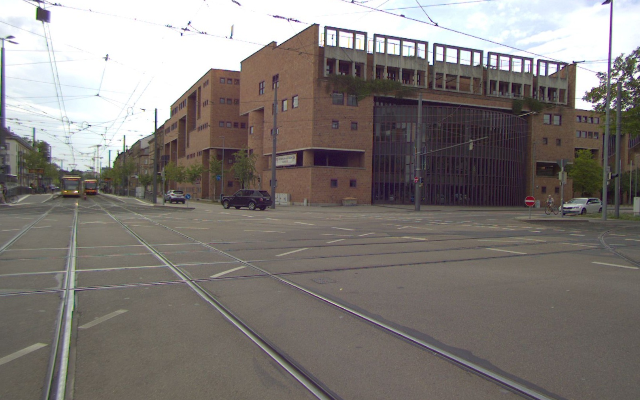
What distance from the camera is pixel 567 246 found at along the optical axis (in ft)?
39.3

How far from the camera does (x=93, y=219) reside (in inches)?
692

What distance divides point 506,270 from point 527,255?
2422mm

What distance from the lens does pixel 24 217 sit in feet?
57.3

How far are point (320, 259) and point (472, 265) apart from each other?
3.28 meters

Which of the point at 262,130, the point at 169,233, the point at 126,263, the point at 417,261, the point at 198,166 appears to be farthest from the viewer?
the point at 198,166

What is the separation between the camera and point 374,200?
1889 inches

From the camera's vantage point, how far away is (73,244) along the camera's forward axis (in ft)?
32.8

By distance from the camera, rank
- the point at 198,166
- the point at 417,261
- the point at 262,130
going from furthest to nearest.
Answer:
the point at 198,166, the point at 262,130, the point at 417,261

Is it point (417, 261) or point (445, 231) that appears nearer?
point (417, 261)

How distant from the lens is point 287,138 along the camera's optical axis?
48.6 meters

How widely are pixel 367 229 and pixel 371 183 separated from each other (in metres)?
32.5

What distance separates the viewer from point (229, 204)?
1350 inches

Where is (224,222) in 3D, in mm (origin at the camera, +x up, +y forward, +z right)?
(-984, 17575, -4339)

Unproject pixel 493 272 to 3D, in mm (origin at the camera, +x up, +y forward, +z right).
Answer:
(-1348, 7630, 3359)

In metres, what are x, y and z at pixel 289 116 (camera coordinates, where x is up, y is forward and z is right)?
(10.00, 48.27, -3.87)

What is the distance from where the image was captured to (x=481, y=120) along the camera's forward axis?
4880cm

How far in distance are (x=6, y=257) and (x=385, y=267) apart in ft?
26.0

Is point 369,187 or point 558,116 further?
point 558,116

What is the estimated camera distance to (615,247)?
467 inches

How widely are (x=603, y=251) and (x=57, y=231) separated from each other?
16.9 meters

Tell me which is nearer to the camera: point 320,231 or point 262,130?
point 320,231

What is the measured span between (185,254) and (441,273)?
5.57m
